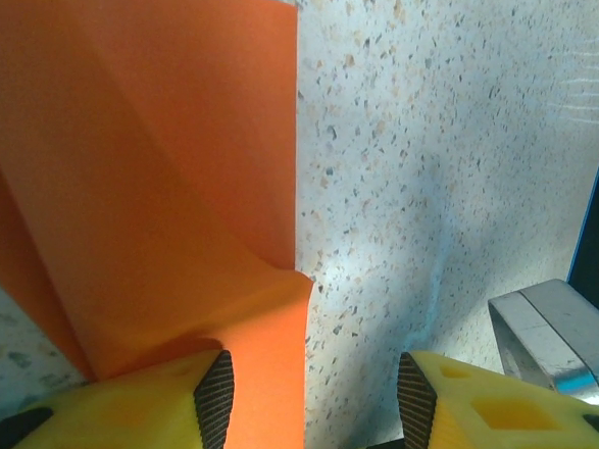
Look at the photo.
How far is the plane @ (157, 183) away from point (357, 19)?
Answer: It comes to 68 mm.
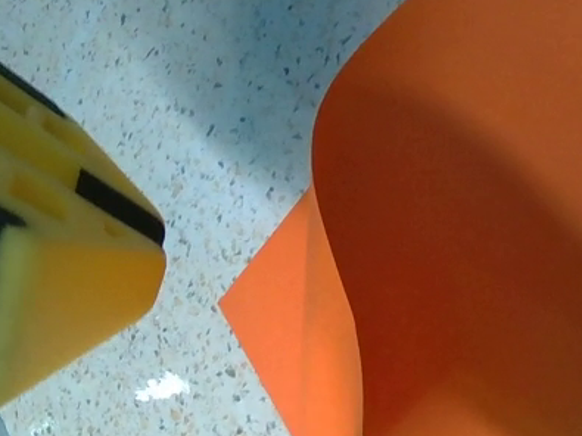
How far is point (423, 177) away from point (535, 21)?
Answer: It comes to 41 mm.
